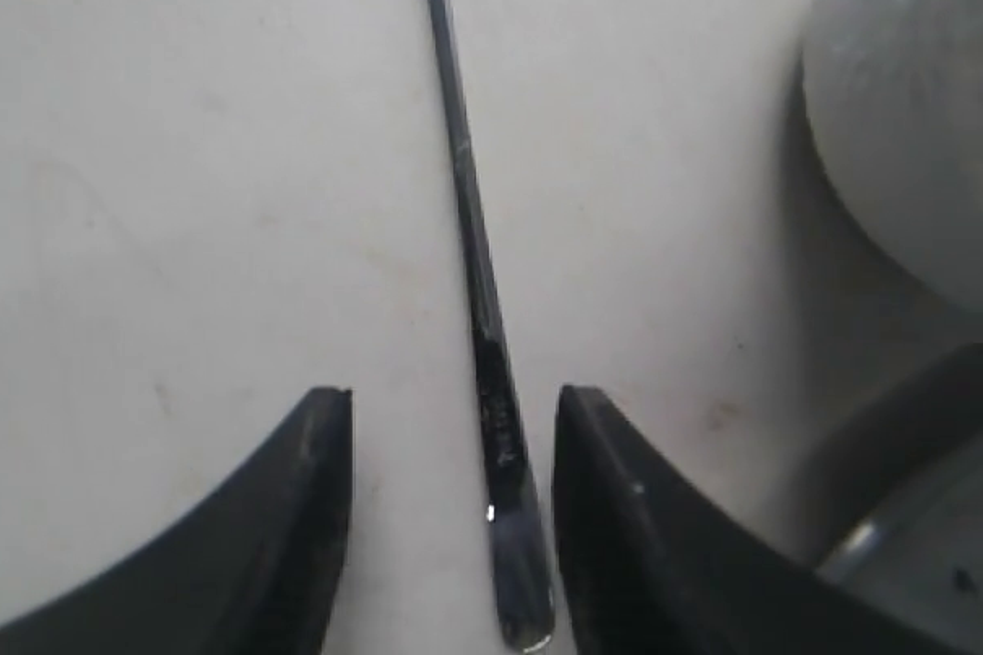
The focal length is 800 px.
Question: Sideways distance, fingertips to the white scalloped pot seen at column 894, row 33? Round it.
Answer: right 6 cm

